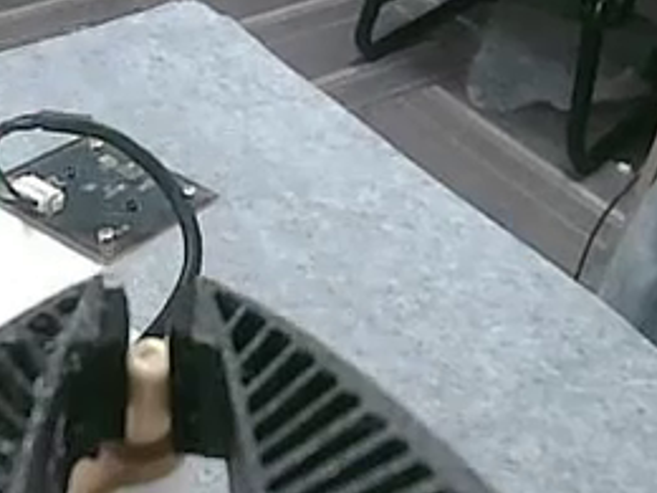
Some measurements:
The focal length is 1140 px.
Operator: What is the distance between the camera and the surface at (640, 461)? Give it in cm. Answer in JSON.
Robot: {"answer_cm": 55.7}
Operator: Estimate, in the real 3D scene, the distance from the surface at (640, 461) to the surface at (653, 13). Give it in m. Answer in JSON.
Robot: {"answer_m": 1.582}
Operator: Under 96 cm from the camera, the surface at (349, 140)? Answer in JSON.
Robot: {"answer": true}
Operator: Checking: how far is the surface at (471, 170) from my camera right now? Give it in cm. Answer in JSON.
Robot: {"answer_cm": 180.1}
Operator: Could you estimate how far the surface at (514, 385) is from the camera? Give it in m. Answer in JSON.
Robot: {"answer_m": 0.577}
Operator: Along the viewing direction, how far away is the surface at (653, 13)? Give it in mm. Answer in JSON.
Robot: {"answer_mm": 2001}
